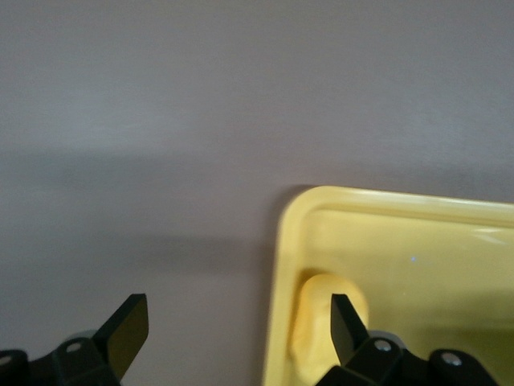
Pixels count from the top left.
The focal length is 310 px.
[request] to point at the tray at (417, 234) how must the gripper move in left right and up down
[reply] right: 15.3 centimeters; up: 1.7 centimeters
[request] If the gripper moves 20 centimeters in the direction it points, is it still short of the potato at (317, 330), or not? Reply YES or NO.
[reply] NO
[request] left/right + up/down from the gripper's centerline to the potato at (317, 330)
[reply] right: 5.9 centimeters; down: 5.7 centimeters
[request] Would a 7 centimeters advance of the TCP along its approach vector fall short of the tray at (417, 234)? Reply YES or NO.
[reply] YES
